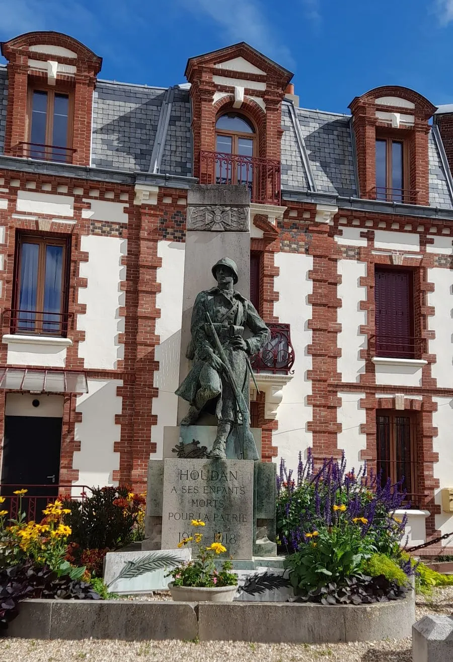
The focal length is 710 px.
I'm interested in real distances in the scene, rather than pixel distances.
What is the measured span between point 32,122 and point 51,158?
0.97m

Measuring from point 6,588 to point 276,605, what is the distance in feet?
6.76

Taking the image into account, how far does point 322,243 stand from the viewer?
1590 centimetres

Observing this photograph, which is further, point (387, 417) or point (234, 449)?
point (387, 417)

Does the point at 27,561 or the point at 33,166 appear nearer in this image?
the point at 27,561

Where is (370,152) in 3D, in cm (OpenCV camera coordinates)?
(337, -418, 1673)

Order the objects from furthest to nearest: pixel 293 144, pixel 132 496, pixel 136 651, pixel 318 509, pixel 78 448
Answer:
pixel 293 144 > pixel 78 448 > pixel 132 496 > pixel 318 509 > pixel 136 651

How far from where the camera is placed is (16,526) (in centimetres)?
647

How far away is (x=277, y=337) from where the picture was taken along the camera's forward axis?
1502 centimetres

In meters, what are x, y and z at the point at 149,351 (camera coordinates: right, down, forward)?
(-1.57, 0.41, 14.52)

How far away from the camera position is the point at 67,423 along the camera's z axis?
13.9 m

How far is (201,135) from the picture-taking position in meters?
15.7

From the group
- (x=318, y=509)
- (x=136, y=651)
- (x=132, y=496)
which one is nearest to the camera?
(x=136, y=651)

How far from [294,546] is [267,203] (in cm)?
981

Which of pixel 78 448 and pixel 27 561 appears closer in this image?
pixel 27 561

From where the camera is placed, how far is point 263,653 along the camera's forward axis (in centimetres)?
516

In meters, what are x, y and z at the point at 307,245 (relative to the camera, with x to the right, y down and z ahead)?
(1.80, -1.90, 15.81)

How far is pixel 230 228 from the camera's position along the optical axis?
816cm

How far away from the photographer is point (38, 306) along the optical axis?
48.1 feet

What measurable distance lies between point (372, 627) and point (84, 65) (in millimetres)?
13652

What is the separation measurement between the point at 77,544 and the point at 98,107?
11.1m

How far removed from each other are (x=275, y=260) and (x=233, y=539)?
31.5ft

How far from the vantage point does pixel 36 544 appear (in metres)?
6.21
